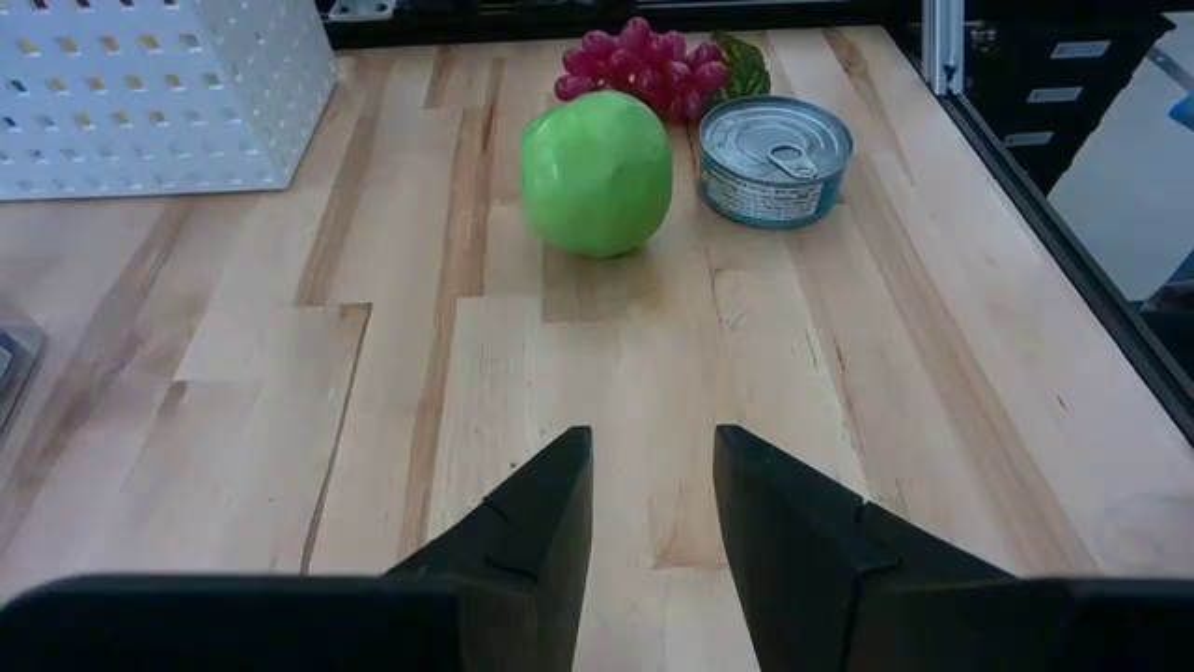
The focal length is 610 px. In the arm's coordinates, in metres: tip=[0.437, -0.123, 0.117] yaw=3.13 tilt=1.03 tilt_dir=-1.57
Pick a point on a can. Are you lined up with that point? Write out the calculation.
Can: at (777, 142)
Going straight down, the gripper lands at: (636, 632)
Offset right in the image ~ 0.086 m
Offset up in the image ~ 0.249 m
Image right, in the arm's axes = (cos(yaw), sin(yaw)) = (cos(3.13), sin(3.13)) = (-1.000, 0.012)
Image up, in the arm's axes = (-sin(yaw), cos(yaw)) = (-0.012, -1.000)
Move = offset right * image right + offset up * image up = 0.086 * (-1.000, 0.012) + 0.249 * (-0.012, -1.000) = (-0.089, -0.248) m
Target = tip + move = (0.437, -0.123) + (-0.089, -0.248) = (0.348, -0.371) m
Length of the move = sqrt((-0.089)**2 + (-0.248)**2) = 0.263 m
Lined up (within 0.02 m)? 0.263 >= 0.02, so no
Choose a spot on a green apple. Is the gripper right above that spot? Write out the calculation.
Green apple: at (594, 140)
Going straight down, the gripper lands at: (636, 632)
Offset right in the image ~ -0.015 m
Offset up in the image ~ 0.191 m
Image right, in the arm's axes = (cos(yaw), sin(yaw)) = (cos(3.13), sin(3.13)) = (-1.000, 0.012)
Image up, in the arm's axes = (-sin(yaw), cos(yaw)) = (-0.012, -1.000)
Move = offset right * image right + offset up * image up = -0.015 * (-1.000, 0.012) + 0.191 * (-0.012, -1.000) = (0.013, -0.191) m
Target = tip + move = (0.437, -0.123) + (0.013, -0.191) = (0.450, -0.314) m
Length of the move = sqrt(0.013**2 + (-0.191)**2) = 0.191 m
Lined up (within 0.02 m)? 0.191 >= 0.02, so no
